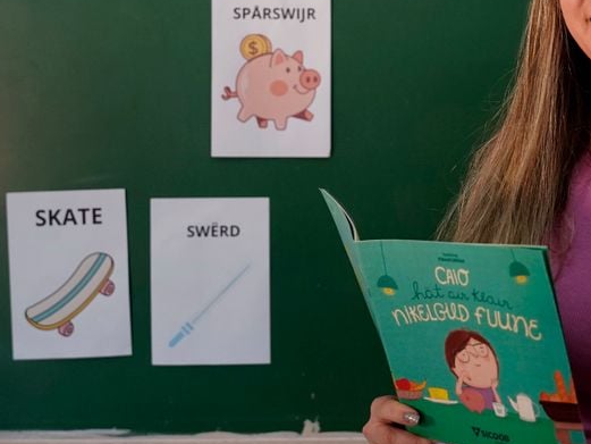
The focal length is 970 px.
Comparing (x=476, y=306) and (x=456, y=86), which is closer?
(x=476, y=306)

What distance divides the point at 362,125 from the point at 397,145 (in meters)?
0.07

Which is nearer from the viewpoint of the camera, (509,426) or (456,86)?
(509,426)

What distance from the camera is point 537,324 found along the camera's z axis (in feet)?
2.89

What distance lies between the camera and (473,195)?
1235 millimetres

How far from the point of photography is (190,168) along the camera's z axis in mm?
1737

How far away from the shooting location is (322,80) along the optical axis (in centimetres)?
171

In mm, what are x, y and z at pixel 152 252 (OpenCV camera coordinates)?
(-252, 52, 1749)

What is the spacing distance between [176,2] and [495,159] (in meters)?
0.75

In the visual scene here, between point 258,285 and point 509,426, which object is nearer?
point 509,426

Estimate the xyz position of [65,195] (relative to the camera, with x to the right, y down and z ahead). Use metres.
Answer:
(-0.41, -0.05, 1.75)

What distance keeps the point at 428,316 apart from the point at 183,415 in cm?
91

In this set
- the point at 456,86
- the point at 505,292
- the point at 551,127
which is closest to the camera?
the point at 505,292

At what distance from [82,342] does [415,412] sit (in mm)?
868

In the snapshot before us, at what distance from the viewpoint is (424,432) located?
1077 mm

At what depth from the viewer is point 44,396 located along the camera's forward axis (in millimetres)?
1788

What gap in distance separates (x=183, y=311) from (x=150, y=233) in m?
0.15

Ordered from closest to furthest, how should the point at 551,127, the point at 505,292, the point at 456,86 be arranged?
the point at 505,292, the point at 551,127, the point at 456,86

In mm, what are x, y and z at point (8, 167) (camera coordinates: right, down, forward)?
(-507, -98, 1748)

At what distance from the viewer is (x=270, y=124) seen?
1721 mm

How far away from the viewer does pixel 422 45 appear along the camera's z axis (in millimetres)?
1703

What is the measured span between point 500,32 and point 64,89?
784 mm

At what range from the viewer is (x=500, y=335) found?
0.91m
